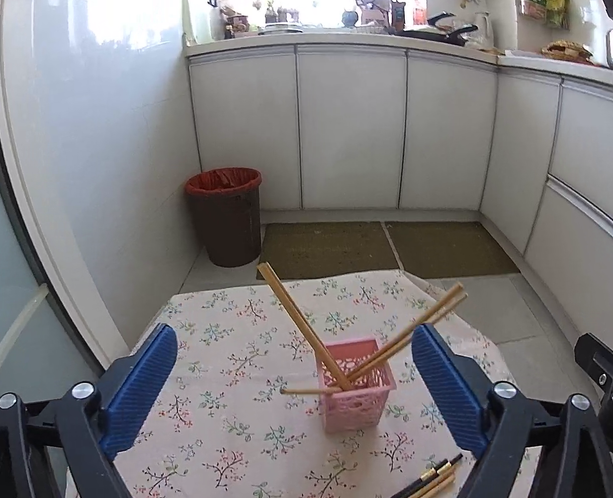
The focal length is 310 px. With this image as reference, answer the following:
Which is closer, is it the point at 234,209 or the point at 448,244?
the point at 234,209

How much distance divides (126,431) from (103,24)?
0.768 m

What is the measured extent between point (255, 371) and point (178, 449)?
0.162m

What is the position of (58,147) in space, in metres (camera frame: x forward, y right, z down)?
(0.395, -0.444, -0.182)

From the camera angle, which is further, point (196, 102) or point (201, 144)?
point (201, 144)

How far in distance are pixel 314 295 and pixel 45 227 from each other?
0.437 m

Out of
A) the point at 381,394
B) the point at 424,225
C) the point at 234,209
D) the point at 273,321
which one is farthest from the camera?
the point at 424,225

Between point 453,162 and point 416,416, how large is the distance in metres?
1.068

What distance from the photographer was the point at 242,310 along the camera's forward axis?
513 millimetres

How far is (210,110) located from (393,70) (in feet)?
2.253

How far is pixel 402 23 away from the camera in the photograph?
1.219m

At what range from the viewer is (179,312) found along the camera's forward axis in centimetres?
51.3

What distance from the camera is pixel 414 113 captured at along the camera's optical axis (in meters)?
1.017

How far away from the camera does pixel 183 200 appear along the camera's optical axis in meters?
1.001

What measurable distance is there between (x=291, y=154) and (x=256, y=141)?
0.140 meters

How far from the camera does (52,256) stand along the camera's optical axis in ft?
0.955

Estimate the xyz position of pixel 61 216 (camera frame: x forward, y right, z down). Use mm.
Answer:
(311, -325, -42)

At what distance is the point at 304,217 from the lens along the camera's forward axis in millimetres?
1290

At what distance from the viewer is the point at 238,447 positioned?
1.027 ft

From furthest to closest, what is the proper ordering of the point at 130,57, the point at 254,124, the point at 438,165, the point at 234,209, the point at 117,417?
the point at 438,165, the point at 254,124, the point at 234,209, the point at 130,57, the point at 117,417

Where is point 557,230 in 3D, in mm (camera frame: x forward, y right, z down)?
(714, 781, -52)

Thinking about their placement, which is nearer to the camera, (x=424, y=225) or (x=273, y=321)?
(x=273, y=321)

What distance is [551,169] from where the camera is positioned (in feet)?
2.336
